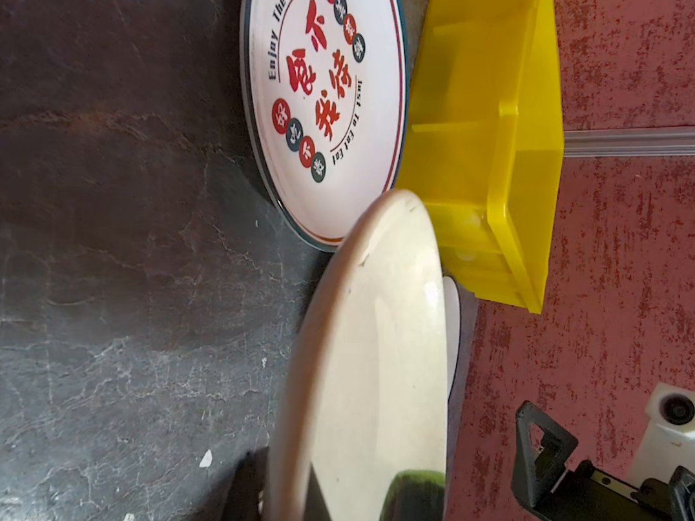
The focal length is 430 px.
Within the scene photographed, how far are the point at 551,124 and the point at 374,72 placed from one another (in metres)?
0.402

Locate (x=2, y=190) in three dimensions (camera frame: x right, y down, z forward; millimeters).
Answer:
(-113, -21, 124)

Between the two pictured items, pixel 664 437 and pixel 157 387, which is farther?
pixel 664 437

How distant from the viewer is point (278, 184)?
23.0 centimetres

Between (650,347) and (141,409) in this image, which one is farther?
(650,347)

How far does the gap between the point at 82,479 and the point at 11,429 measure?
3.9cm

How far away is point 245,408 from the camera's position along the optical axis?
25.3 centimetres

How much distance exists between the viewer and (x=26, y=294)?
5.33 inches

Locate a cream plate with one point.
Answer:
(369, 385)

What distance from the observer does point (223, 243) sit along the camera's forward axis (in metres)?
0.220

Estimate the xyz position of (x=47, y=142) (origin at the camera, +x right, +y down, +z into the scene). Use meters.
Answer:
(-0.105, -0.039, 0.135)

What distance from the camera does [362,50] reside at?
31.8cm

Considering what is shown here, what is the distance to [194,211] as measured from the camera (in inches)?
7.88

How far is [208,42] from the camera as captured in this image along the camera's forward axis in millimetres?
194

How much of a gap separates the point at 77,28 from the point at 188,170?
0.231 ft

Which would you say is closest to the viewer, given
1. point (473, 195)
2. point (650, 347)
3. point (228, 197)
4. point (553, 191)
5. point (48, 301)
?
point (48, 301)

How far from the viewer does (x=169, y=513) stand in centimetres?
20.9

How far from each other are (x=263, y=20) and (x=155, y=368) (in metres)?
0.172
